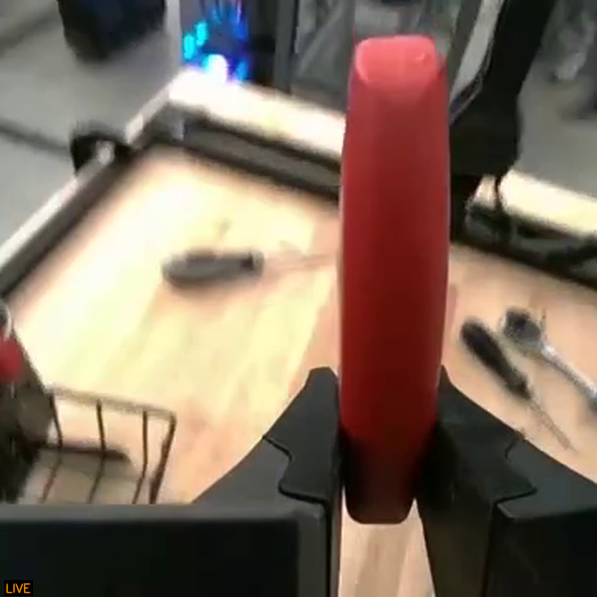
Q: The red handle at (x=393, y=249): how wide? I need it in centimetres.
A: 1.4 centimeters
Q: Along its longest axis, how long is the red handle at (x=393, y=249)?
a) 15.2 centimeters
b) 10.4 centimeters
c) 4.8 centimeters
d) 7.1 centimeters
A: d
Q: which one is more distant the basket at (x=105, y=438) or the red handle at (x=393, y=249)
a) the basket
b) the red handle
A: a
